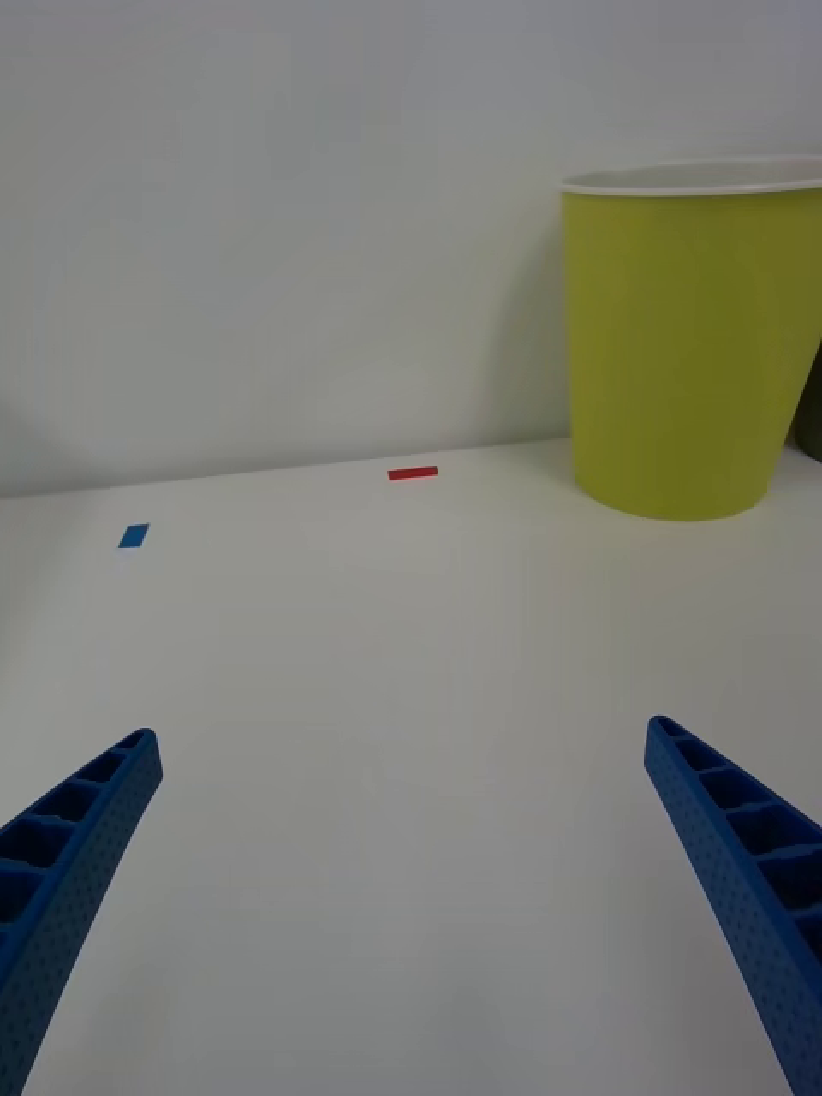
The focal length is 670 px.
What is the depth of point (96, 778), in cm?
14.1
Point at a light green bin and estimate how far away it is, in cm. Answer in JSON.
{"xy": [694, 345], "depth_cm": 42.6}
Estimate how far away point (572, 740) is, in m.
0.340
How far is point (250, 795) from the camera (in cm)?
32.4
